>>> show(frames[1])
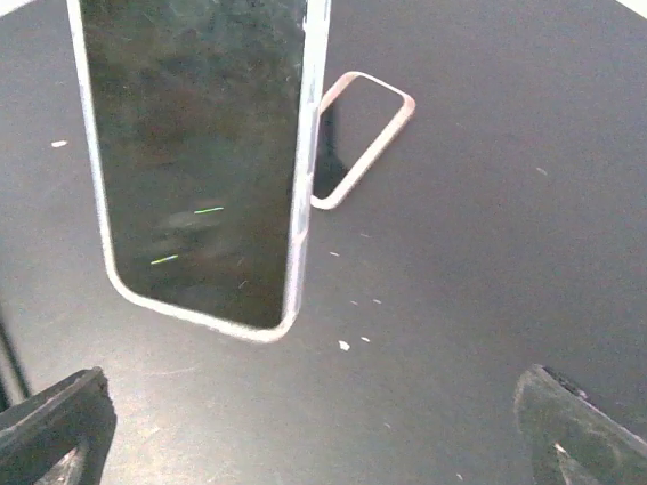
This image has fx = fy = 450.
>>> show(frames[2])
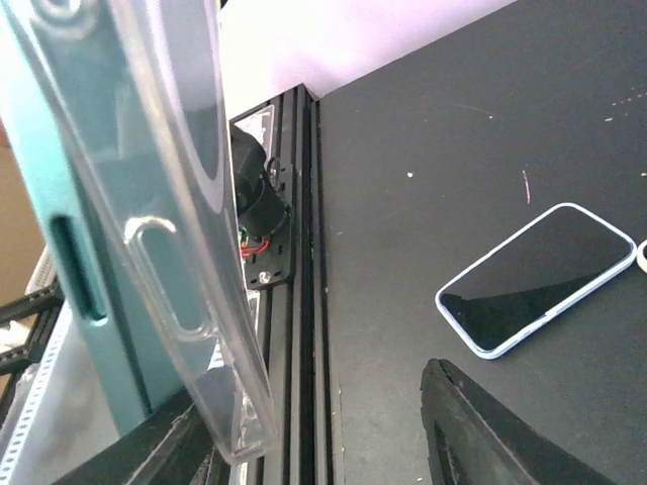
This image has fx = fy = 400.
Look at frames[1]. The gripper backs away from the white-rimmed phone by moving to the right.
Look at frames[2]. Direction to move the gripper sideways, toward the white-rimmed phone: right.
